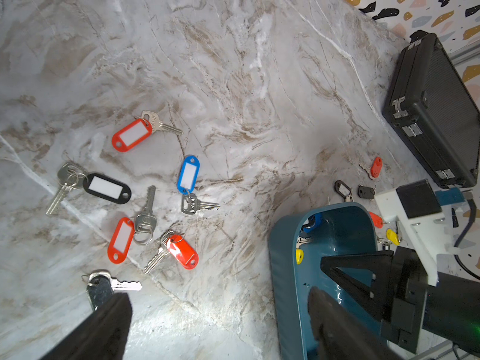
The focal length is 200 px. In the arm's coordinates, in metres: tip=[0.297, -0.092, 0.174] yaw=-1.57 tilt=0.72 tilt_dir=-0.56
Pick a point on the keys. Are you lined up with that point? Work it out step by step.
Keys: pixel (124, 135)
Going straight down, the gripper lands at: (162, 249)
Offset right in the image ~ -0.048 m
Offset up in the image ~ 0.122 m
Image right, in the arm's axes = (cos(yaw), sin(yaw)) = (cos(-1.57), sin(-1.57)) = (0.001, -1.000)
Image up, in the arm's axes = (-sin(yaw), cos(yaw)) = (1.000, 0.001)
Move = offset right * image right + offset up * image up = -0.048 * (0.001, -1.000) + 0.122 * (1.000, 0.001) = (0.122, 0.048) m
New position = tip + move = (0.297, -0.092) + (0.122, 0.048) = (0.419, -0.044) m
Length of the move = sqrt(0.122**2 + 0.048**2) = 0.131 m
Lined up (within 0.02 m)? 0.131 >= 0.02, so no
